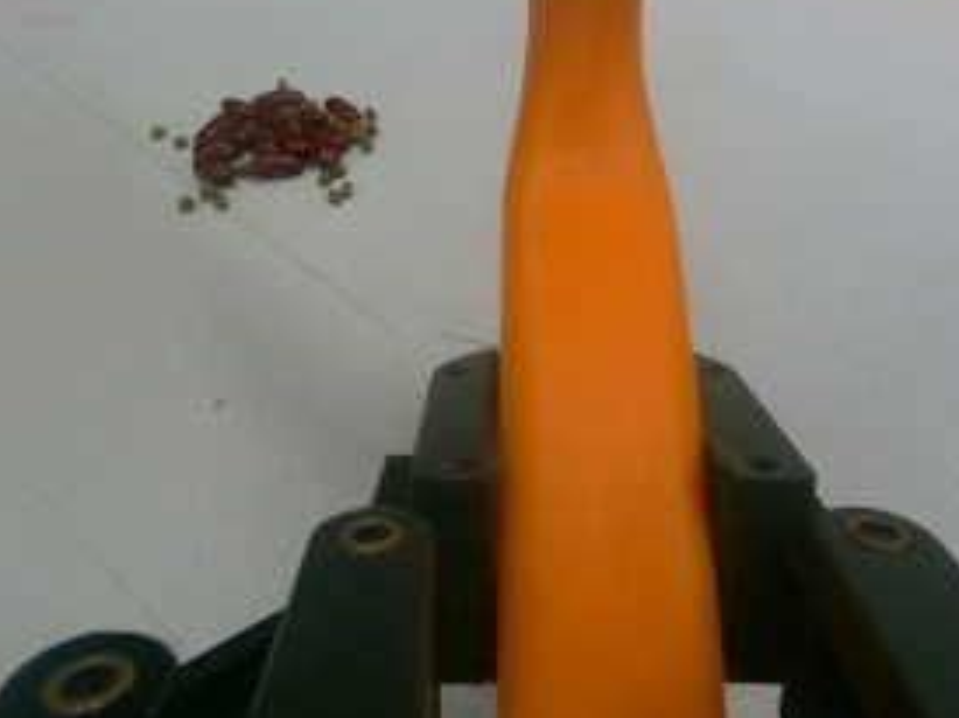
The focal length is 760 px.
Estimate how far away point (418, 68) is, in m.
0.282
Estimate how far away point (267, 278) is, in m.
0.225
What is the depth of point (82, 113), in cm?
26.6
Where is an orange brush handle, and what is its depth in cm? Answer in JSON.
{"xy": [610, 646], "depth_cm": 7.3}
